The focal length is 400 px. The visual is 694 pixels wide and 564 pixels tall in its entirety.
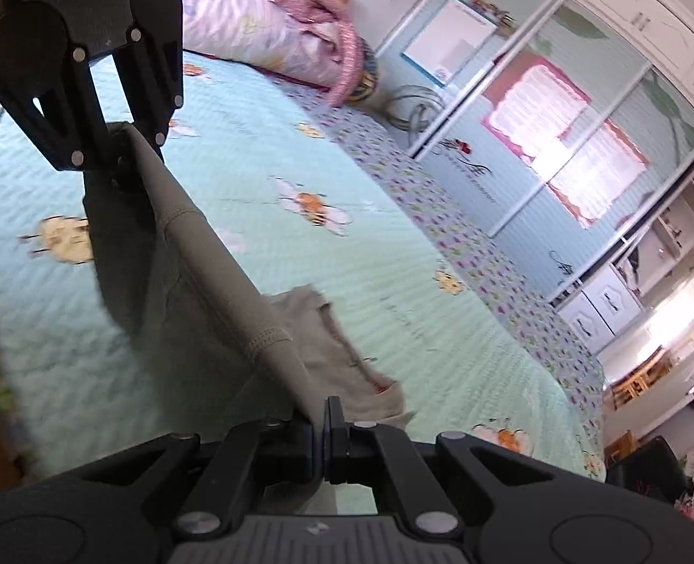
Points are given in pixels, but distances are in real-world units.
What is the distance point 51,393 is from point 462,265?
40.28 inches

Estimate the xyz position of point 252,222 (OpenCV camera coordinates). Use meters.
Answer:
(-0.139, -0.089, 0.586)

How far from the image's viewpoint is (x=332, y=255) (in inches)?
26.14

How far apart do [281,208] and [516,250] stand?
202.7cm

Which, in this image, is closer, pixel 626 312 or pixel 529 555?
pixel 529 555

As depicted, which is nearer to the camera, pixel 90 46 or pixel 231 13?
pixel 90 46

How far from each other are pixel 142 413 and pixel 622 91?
8.755 ft

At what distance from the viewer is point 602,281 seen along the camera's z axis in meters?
2.044

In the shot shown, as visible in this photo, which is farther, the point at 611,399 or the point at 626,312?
the point at 611,399

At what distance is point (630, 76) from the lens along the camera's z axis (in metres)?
1.739

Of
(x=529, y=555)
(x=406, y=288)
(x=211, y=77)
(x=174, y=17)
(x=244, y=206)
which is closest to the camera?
(x=529, y=555)

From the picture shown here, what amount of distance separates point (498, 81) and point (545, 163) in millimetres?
588

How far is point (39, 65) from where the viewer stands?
0.105 meters

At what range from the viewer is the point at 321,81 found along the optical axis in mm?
1520

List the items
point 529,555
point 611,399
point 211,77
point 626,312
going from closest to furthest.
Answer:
point 529,555 < point 211,77 < point 626,312 < point 611,399

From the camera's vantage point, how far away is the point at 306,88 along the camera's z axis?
4.981 ft

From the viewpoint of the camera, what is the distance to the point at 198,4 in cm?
90.9

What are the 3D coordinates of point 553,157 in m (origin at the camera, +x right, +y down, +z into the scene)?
(1.231, -0.751, 2.118)

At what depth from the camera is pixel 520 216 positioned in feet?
7.518

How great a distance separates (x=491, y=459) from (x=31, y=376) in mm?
318

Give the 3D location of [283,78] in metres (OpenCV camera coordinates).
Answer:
(-0.236, -0.797, 1.427)

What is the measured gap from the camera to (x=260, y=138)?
2.744ft

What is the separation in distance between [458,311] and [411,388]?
1.126 feet
